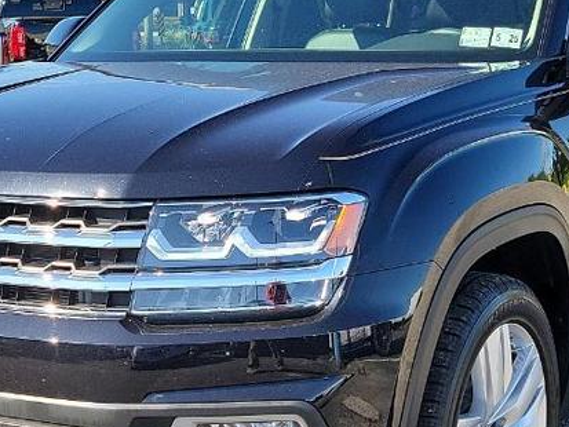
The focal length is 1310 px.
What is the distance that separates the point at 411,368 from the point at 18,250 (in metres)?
0.88

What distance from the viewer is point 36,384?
270 cm

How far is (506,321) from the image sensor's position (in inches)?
125

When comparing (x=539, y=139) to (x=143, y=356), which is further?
(x=539, y=139)

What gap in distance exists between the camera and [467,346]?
2979mm

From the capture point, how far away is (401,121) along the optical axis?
118 inches

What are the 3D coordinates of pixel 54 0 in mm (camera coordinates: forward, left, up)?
(22833, 3955, 3648)

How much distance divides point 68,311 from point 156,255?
223 mm

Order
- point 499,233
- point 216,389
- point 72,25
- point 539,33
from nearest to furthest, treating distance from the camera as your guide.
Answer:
1. point 216,389
2. point 499,233
3. point 539,33
4. point 72,25

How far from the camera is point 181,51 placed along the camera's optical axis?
4.23 m

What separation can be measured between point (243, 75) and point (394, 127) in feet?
2.63

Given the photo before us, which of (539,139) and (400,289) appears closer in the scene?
(400,289)

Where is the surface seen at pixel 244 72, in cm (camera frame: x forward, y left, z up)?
(370, 11, 39)

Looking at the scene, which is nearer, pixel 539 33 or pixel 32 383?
pixel 32 383

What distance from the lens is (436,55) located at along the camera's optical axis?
12.5 ft

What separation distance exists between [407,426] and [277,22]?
182cm

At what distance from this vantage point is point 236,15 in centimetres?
438

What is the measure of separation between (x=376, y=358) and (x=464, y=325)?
1.19ft

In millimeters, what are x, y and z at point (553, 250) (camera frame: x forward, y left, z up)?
(3522, -719, -98)

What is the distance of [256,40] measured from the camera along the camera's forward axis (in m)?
4.21

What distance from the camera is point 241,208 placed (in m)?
2.71

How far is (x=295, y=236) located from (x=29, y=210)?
58 cm

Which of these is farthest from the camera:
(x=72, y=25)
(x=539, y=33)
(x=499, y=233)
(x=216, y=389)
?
(x=72, y=25)
